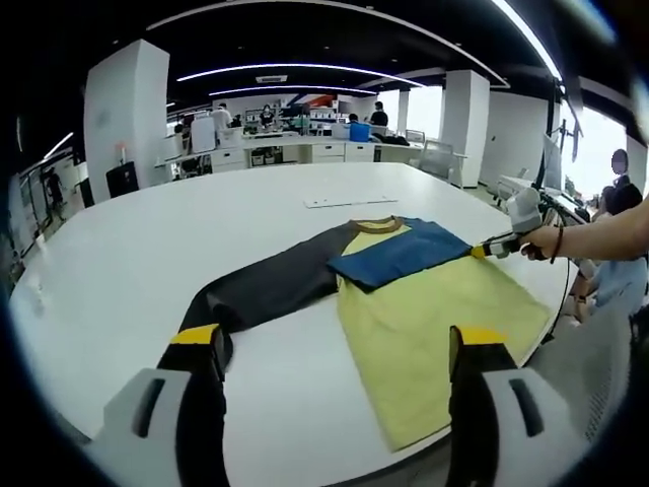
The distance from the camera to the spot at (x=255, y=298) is two hundred eighty-five millimetres.
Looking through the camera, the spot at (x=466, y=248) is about four hundred fifteen millimetres away.
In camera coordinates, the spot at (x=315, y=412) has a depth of one hundred sixty-two millimetres.
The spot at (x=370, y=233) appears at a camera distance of four hundred fifty-nine millimetres.
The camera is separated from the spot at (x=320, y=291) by three hundred nine millimetres.
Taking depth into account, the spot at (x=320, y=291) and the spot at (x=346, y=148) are two thousand three hundred ninety-six millimetres apart.
